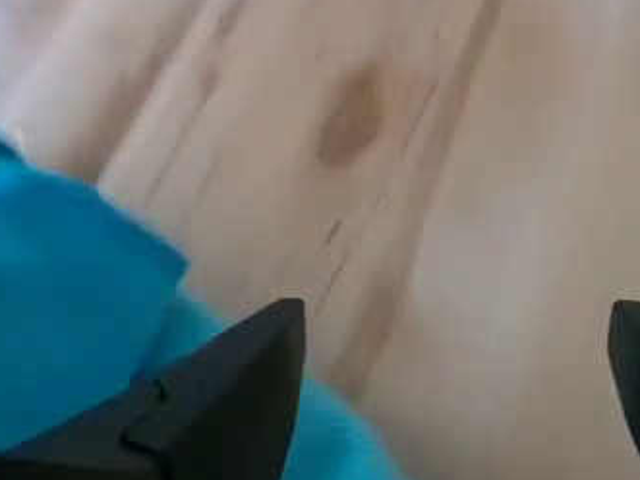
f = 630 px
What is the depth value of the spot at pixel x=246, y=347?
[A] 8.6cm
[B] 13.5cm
A
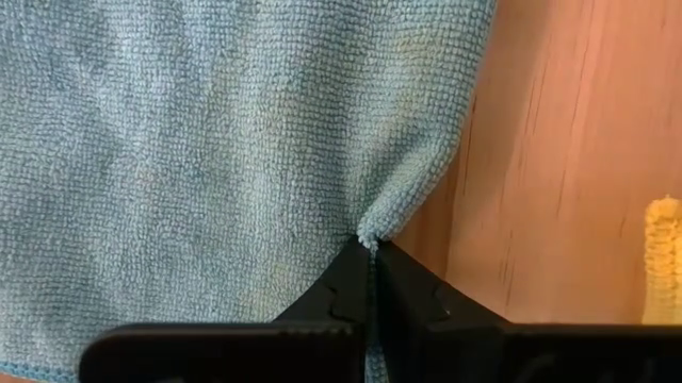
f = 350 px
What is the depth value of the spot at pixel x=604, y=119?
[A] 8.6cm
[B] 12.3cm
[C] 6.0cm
A
